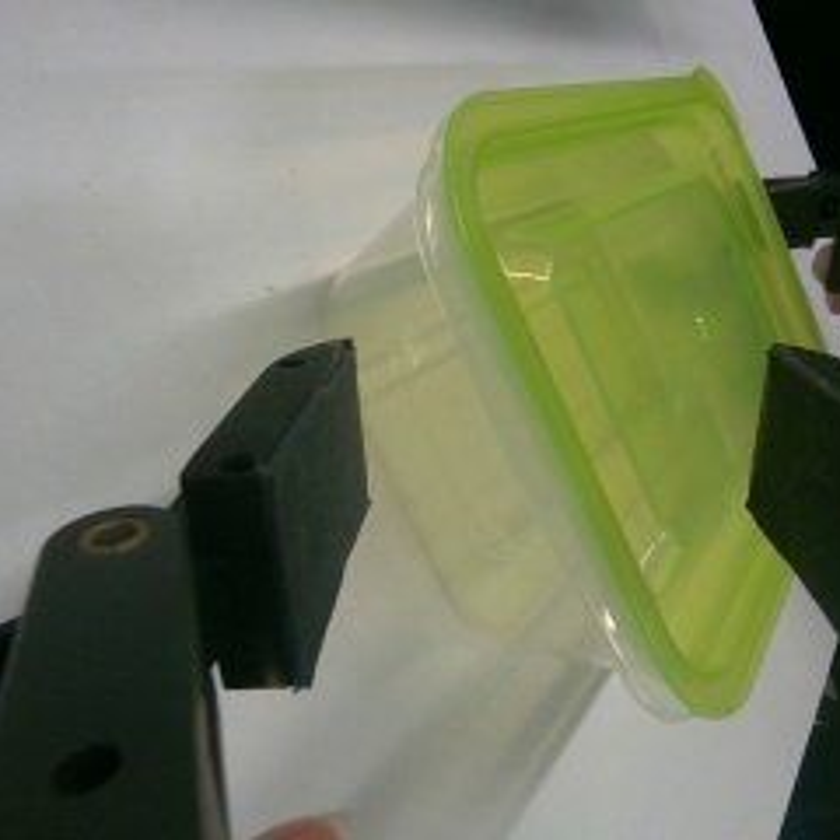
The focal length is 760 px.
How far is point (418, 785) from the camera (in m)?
0.134
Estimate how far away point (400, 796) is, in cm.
13.1
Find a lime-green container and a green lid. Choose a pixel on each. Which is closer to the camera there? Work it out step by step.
Lime-green container: pixel (530, 376), depth ≈ 10.7 cm
Green lid: pixel (607, 201), depth ≈ 15.4 cm
Depths: 10.7 < 15.4
Closer to the camera: lime-green container
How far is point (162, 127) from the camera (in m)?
0.130
